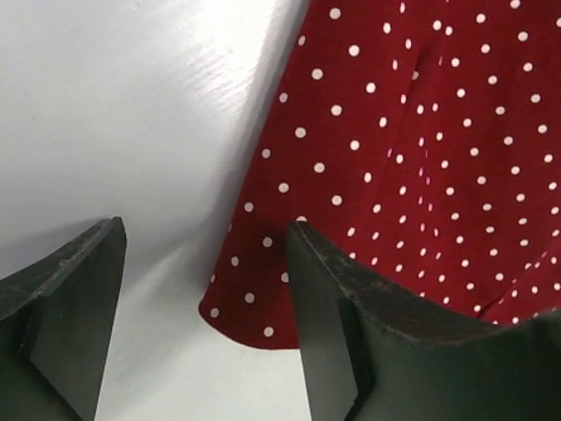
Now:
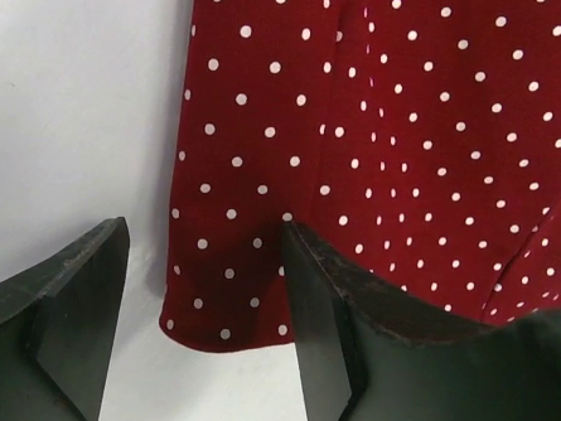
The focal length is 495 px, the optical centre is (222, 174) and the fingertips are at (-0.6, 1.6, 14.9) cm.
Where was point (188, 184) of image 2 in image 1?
[268, 180]
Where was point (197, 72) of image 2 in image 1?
[298, 78]
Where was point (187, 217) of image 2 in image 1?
[259, 212]
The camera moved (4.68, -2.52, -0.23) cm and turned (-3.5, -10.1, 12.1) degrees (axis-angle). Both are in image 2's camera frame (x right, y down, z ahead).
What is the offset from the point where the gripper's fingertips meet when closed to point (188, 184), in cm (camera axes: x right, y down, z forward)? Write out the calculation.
Same point in image 1: (268, 180)
Lens distortion: small
With the camera's turn undone = (268, 180) rotated by (3.5, 10.1, -12.1) degrees = (355, 130)
Disparity in x = 355 - 188 = 167 px
Pixels from centre = 355 - 222 = 133 px
Depth = (focal length · move right - pixels from centre · move ahead) / disparity = (495 · 4.68 - 133 · (-0.23)) / 167 = (2316.6 - (-30.59)) / 167 = 2347.19 / 167 = 14.1 cm
Right of the camera = (x - centre x) · depth / focal length = (188 - 222) · 14.1 / 495 = -1.0 cm
Down from the camera = (y - centre y) · depth / focal length = (184 - 174) · 14.1 / 495 = 0.3 cm
From the fingertips = (right, down, depth) - fingertips = (-1.0, 0.3, 14.1) - (-0.6, 1.6, 14.9) = (-0.4, -1.3, -0.8) cm
If I closed now, would that point be between the fingertips? maybe
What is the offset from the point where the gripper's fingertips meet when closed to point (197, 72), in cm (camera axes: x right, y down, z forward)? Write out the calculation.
Same point in image 1: (298, 78)
Lens distortion: small
With the camera's turn undone = (298, 78) rotated by (3.5, 10.1, -12.1) degrees = (365, 18)
Disparity in x = 365 - 197 = 168 px
Pixels from centre = 365 - 222 = 143 px
Depth = (focal length · move right - pixels from centre · move ahead) / disparity = (495 · 4.68 - 143 · (-0.23)) / 168 = (2316.6 - (-32.89)) / 168 = 2349.49 / 168 = 14.0 cm
Right of the camera = (x - centre x) · depth / focal length = (197 - 222) · 14.0 / 495 = -0.7 cm
Down from the camera = (y - centre y) · depth / focal length = (72 - 174) · 14.0 / 495 = -2.9 cm
From the fingertips = (right, down, depth) - fingertips = (-0.7, -2.9, 14.0) - (-0.6, 1.6, 14.9) = (-0.1, -4.5, -0.9) cm
If I closed now, would that point be between the fingertips? no
